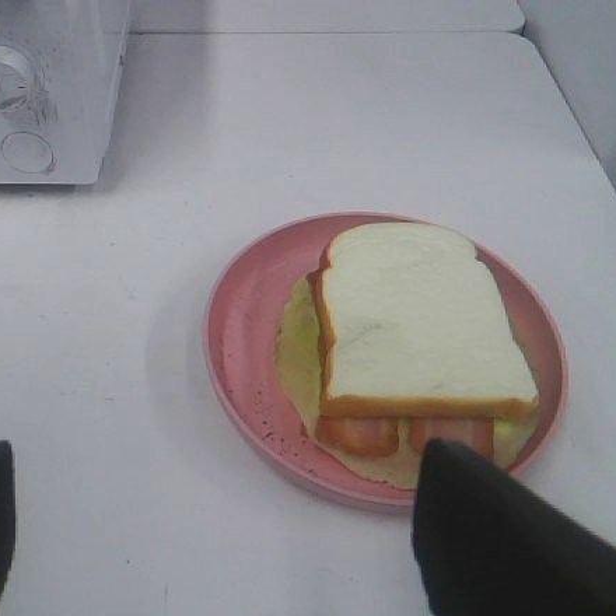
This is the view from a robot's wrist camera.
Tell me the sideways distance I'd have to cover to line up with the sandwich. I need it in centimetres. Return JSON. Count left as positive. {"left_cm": -10.3}
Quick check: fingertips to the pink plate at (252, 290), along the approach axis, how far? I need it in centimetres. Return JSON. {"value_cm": 33.4}
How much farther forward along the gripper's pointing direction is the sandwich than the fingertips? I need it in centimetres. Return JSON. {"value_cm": 24.0}
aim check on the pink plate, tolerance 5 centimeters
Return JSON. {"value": false}
